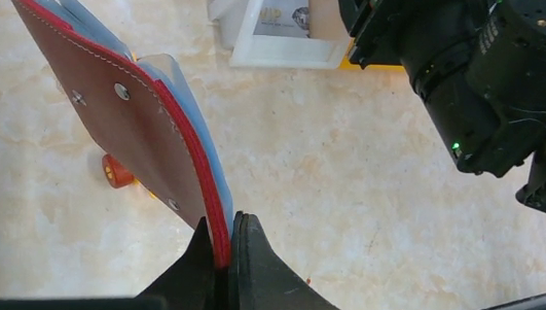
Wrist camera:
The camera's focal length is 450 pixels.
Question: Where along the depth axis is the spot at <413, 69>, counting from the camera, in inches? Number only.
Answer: 12.1

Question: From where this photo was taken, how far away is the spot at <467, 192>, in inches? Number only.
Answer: 22.8

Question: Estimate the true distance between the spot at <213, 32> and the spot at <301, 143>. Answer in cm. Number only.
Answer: 13.6

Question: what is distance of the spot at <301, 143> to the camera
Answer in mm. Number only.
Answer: 443

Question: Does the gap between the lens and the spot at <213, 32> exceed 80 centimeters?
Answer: no

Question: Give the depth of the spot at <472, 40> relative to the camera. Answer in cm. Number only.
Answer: 28.8

